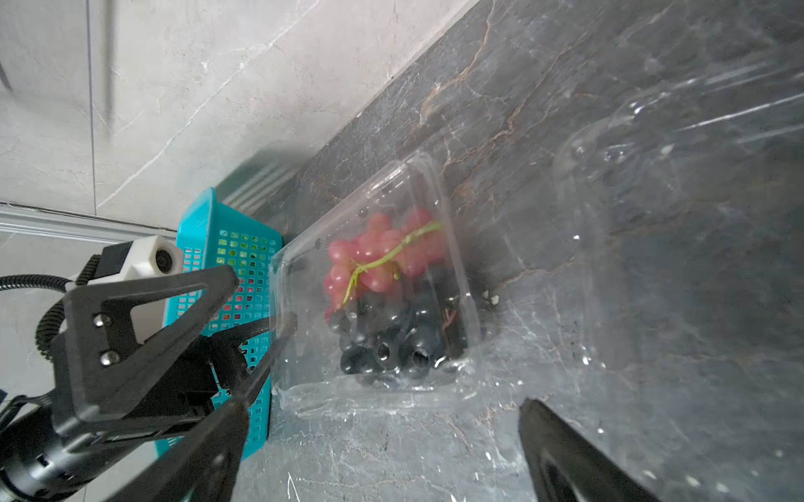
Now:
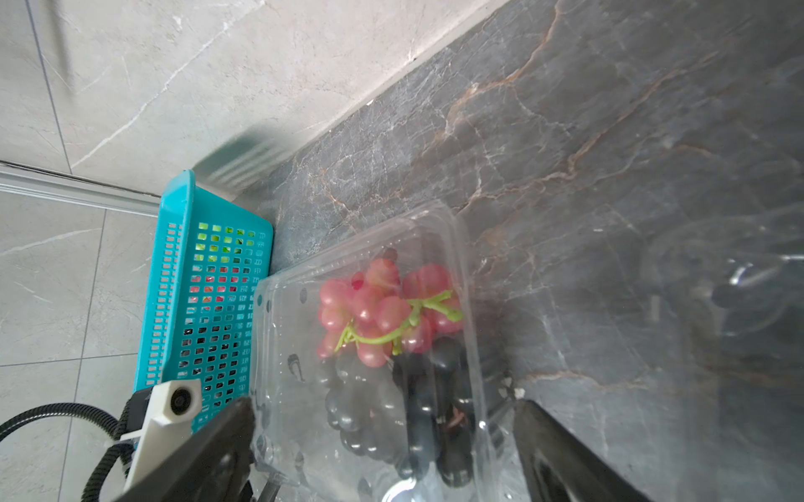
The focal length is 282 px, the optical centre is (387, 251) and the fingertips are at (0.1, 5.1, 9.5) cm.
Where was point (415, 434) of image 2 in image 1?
[417, 335]
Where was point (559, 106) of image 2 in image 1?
[497, 86]
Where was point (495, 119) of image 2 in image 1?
[455, 105]
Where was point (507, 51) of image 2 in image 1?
[458, 57]
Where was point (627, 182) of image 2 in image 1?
[547, 126]
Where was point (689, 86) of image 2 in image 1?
[575, 56]
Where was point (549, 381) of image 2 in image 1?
[514, 282]
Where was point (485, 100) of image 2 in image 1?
[446, 93]
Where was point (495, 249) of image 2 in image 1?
[465, 198]
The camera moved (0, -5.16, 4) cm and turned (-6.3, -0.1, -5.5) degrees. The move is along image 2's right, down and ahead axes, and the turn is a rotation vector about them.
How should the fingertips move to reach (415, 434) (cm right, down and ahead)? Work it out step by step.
In image 1: (417, 335)
Lens distortion: small
Corrected for the turn = (417, 335) rotated by (6.3, 0.1, 5.5) degrees = (410, 305)
Shift in y = 305 - 434 = -129 px
Pixels from centre = 305 - 251 = 54 px
Depth = (focal length · move down - pixels from centre · move ahead) / shift = (282 · (-5.16) - 54 · 4) / (-129) = (-1455.12 - 216) / (-129) = -1671.12 / (-129) = 13.0 cm
Right of the camera ≈ 1.3 cm
Down from the camera ≈ 7.9 cm
Offset = (right, down, depth) - fingertips = (1.3, 7.9, 13.0) - (0.1, 5.1, 9.5) = (1.2, 2.8, 3.5) cm
Between the fingers? no
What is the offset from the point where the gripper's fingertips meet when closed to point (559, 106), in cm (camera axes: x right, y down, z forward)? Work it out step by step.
In image 1: (497, 86)
Lens distortion: small, but non-square pixels can throw off triangulation
Depth by eye ≈ 14.5 cm
Right of the camera ≈ 8.9 cm
Down from the camera ≈ -7.0 cm
Offset = (right, down, depth) - fingertips = (8.9, -7.0, 14.5) - (0.1, 5.1, 9.5) = (8.8, -12.1, 5.0) cm
Between the fingers? no
